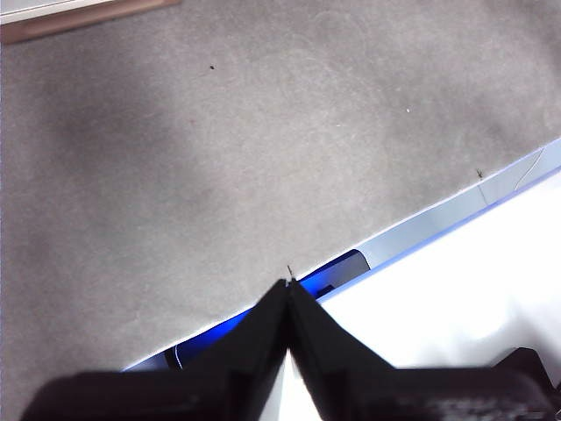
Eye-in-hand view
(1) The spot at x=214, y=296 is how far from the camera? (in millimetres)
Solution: 293 mm
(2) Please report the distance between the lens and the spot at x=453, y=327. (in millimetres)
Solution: 353 mm
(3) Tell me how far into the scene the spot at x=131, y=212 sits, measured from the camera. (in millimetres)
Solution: 284 mm
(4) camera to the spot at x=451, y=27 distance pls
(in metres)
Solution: 0.398 m
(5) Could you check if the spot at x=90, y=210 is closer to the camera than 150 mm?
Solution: no
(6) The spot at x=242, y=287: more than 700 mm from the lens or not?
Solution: no
